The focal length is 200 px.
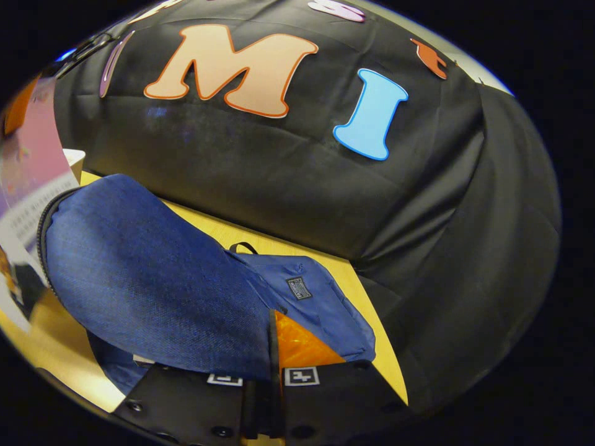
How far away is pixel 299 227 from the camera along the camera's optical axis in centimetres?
59.0

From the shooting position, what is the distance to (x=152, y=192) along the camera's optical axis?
0.479 m

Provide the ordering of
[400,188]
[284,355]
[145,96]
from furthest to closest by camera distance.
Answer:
[400,188] > [145,96] > [284,355]

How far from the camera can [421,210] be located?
0.617m

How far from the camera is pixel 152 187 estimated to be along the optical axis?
1.541 ft

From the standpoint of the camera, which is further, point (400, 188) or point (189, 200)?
point (400, 188)

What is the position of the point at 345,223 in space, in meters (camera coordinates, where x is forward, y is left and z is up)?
(0.603, -0.149, -0.001)

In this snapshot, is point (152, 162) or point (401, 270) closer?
point (152, 162)

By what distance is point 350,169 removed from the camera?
1.704ft

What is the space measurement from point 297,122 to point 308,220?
31.1 cm

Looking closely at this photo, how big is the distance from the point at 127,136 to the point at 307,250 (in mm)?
704

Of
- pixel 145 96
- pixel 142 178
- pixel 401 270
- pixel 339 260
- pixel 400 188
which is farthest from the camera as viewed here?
pixel 401 270

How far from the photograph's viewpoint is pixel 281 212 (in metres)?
0.559

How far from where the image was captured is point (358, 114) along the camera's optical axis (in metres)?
0.448

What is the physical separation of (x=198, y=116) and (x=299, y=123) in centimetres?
26.1

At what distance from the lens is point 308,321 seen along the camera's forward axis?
0.878 feet

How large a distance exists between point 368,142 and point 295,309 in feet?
1.627

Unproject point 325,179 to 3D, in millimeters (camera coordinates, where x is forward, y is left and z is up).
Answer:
(524, -77, 133)

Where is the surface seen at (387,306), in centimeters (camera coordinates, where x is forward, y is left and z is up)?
(83.5, -46.4, -45.6)

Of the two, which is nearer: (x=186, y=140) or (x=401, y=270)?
(x=186, y=140)

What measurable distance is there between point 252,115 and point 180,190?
30.8 cm

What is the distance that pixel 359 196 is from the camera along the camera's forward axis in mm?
562

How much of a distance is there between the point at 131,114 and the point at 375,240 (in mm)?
909
